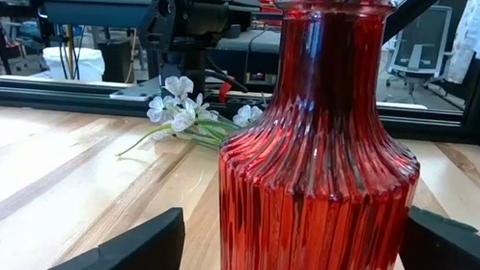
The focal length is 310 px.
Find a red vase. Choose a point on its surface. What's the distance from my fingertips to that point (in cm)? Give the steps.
Where the fingertips would meet: at (291, 221), depth ≈ 11.0 cm
Red vase: at (319, 176), depth ≈ 7.3 cm
Forward = object depth − fingertip depth = 7.3 − 11.0 = -3.7 cm
Right of the fingertips ≈ 0.3 cm
Down from the fingertips ≈ -1.7 cm
Total distance = √(forward² + right² + down²) = √((-3.7)² + 0.3² + (-1.7)²) = 4.1 cm
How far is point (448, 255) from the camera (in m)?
0.079
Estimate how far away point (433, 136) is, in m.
0.357
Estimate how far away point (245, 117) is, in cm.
34.3
